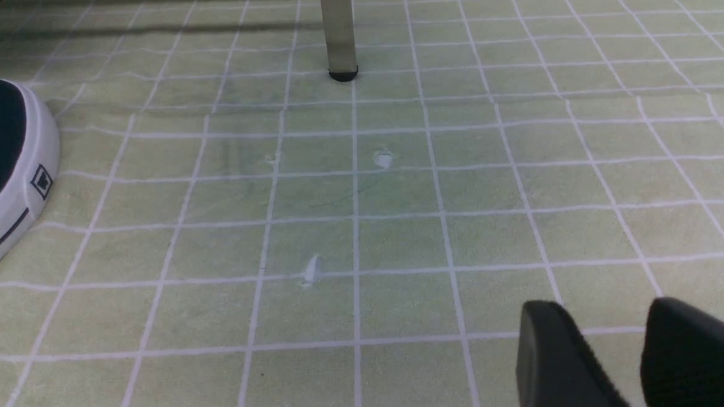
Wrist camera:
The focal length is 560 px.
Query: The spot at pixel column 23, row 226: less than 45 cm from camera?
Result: yes
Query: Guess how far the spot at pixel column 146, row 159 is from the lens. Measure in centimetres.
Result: Its depth is about 36.1 cm.
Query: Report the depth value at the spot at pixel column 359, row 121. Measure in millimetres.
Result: It's roughly 378 mm from the lens.
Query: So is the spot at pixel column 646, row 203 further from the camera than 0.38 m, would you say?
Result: no
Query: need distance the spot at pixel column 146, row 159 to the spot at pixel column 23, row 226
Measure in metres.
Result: Looks like 0.081 m.
